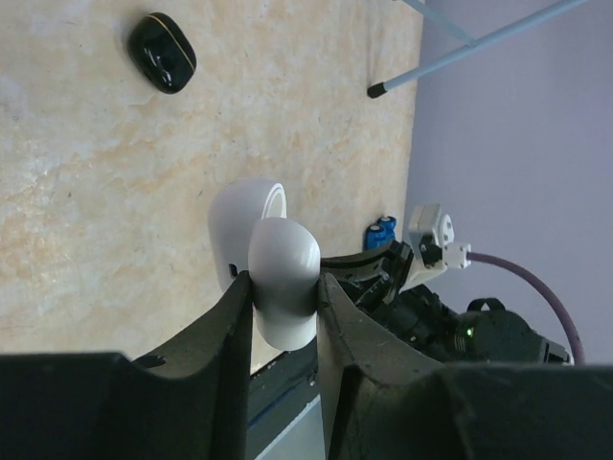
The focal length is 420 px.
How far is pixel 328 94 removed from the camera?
54.0 cm

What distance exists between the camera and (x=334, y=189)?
1.975 ft

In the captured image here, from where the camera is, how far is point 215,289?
417 millimetres

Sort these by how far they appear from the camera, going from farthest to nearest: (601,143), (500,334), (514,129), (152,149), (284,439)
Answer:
1. (514,129)
2. (601,143)
3. (284,439)
4. (500,334)
5. (152,149)

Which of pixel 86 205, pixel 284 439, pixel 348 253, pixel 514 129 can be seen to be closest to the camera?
pixel 86 205

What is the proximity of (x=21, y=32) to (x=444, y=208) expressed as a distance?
0.805m

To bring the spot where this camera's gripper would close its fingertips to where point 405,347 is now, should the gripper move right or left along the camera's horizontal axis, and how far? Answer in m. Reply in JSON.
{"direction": "right", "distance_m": 0.028}

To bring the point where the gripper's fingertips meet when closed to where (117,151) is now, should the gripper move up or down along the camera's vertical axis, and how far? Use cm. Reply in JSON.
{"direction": "up", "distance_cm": 7.7}

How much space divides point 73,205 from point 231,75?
0.190m

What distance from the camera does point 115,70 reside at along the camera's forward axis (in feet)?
0.938

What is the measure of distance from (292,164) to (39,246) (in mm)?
299

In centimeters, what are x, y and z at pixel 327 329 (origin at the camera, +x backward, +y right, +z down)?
(-10.2, 0.5, 2.4)

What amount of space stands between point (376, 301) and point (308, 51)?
11.84 inches

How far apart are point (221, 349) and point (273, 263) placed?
0.049m

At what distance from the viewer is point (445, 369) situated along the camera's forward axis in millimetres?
37

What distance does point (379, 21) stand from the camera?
638 millimetres

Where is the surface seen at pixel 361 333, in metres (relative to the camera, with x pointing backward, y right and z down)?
(-0.092, 0.012, 0.023)

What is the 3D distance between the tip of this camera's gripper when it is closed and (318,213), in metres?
0.426

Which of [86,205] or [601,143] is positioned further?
[601,143]

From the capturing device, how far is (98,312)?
305 millimetres

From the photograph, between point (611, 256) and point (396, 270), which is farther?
point (611, 256)

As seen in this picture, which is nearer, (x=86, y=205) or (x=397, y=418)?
(x=397, y=418)

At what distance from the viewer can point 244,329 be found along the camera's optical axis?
10.5cm

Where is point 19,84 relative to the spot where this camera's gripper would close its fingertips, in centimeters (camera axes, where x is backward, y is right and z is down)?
(-8.6, -16.3, -10.6)

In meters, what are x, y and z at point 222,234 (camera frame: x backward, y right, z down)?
(-0.144, -0.030, 0.001)

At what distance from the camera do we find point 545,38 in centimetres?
73.6

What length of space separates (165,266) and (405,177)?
61.9 cm
